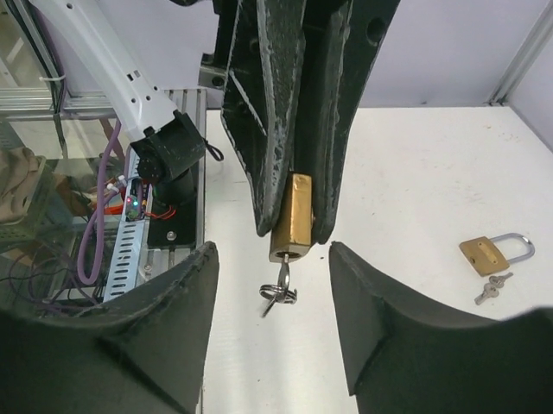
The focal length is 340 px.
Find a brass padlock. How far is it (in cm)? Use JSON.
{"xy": [290, 236], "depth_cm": 11.0}
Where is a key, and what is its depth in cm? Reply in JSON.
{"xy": [490, 291], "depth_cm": 47.4}
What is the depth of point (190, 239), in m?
0.493
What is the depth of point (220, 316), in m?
0.429
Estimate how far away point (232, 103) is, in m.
0.162
